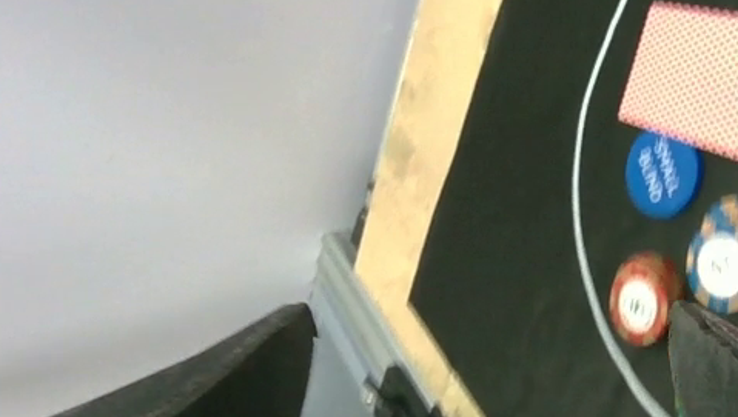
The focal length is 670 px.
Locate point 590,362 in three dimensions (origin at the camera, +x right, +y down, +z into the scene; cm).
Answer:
(13.5, 9.4, 38.8)

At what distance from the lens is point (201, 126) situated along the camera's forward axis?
2.108 feet

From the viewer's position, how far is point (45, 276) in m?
0.675

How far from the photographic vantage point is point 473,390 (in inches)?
19.89

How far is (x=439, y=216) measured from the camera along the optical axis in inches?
21.50

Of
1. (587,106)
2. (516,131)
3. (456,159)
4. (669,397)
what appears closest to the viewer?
(669,397)

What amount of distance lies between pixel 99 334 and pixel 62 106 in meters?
0.255

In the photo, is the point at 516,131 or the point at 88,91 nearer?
the point at 516,131

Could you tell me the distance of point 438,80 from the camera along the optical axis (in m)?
0.547

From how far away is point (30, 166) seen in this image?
61.2 cm

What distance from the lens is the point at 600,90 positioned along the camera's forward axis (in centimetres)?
38.1

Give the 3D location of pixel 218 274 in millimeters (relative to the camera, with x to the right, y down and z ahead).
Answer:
(-154, 71, 746)

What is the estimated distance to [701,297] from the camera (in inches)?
11.48

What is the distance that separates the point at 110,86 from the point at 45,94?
0.151 ft

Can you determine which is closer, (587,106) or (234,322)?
(587,106)

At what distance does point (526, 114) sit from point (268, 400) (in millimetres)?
359

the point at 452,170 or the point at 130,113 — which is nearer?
the point at 452,170

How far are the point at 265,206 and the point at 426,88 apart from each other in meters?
0.237

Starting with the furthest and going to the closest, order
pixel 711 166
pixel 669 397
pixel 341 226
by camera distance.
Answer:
1. pixel 341 226
2. pixel 669 397
3. pixel 711 166

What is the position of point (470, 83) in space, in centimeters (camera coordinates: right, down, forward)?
(7.8, -9.4, 50.3)

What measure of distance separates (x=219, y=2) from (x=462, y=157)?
0.791ft

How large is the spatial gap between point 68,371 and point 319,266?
0.273m

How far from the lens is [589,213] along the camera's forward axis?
38.9cm
